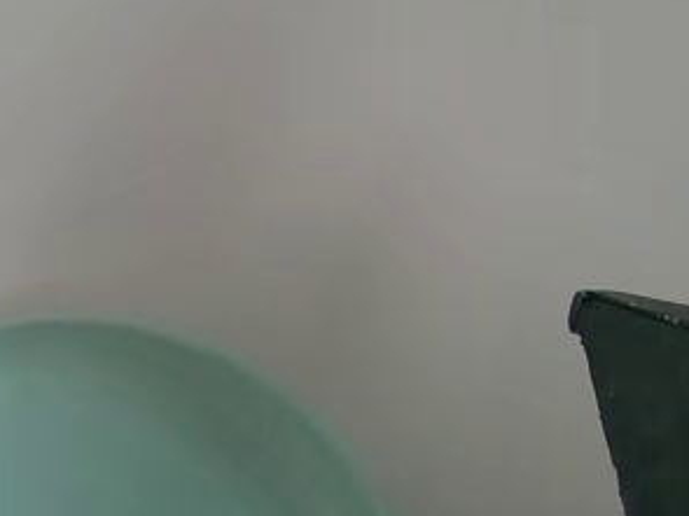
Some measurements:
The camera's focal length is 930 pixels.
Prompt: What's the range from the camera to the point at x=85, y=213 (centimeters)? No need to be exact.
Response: I'd estimate 25 cm.

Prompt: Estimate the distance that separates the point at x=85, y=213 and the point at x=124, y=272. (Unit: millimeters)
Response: Best guess: 24 mm.

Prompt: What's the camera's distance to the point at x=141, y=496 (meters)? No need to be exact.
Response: Roughly 0.22 m.

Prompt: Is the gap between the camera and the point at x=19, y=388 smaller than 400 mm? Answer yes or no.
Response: Yes

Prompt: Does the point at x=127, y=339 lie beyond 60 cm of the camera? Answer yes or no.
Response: No

